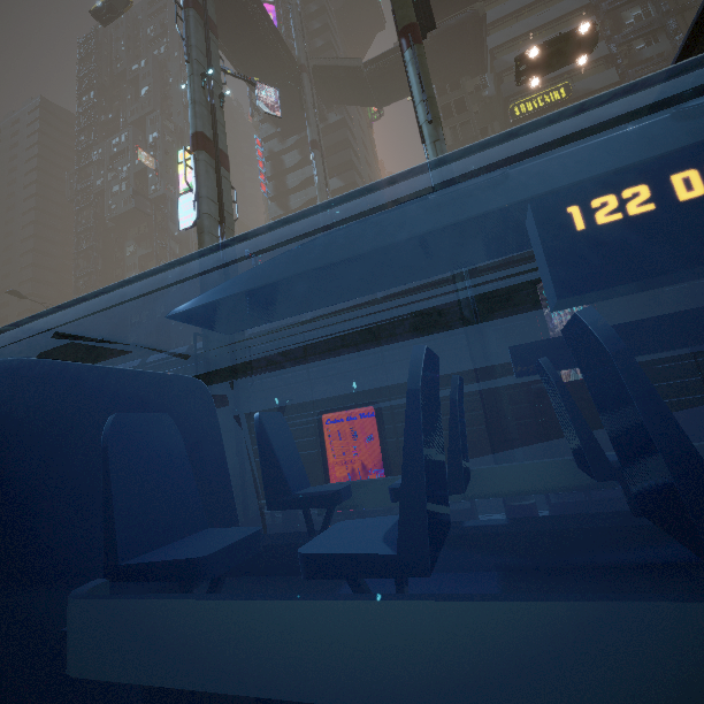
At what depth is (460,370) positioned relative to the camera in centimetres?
2423

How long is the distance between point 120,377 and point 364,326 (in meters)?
24.3

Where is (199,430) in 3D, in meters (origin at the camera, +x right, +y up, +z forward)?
(-1.46, -0.76, 3.56)

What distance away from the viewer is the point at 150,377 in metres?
3.17

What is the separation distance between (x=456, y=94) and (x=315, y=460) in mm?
39768

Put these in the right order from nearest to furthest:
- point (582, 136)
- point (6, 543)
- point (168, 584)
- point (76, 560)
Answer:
point (6, 543), point (76, 560), point (168, 584), point (582, 136)

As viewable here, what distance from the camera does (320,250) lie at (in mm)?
2107

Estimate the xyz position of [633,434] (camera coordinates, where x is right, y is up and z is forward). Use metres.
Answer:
(0.86, -0.25, 1.12)

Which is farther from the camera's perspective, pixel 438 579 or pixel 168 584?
pixel 168 584

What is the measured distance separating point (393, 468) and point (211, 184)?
19973 mm

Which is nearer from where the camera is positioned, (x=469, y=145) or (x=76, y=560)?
(x=76, y=560)

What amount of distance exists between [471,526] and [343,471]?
24925 mm

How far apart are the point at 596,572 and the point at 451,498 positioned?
1.14m

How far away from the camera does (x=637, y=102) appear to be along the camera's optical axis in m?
31.9

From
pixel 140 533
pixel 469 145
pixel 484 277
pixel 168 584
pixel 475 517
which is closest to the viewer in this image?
pixel 140 533

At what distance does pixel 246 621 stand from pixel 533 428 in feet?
78.9

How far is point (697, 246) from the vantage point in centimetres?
75

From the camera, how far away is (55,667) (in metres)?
2.17

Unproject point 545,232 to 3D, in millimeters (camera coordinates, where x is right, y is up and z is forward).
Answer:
(454, 279, 857)

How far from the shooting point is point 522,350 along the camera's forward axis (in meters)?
2.87

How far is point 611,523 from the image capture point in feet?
6.74

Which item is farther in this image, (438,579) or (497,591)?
(438,579)

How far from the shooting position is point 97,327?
56666mm
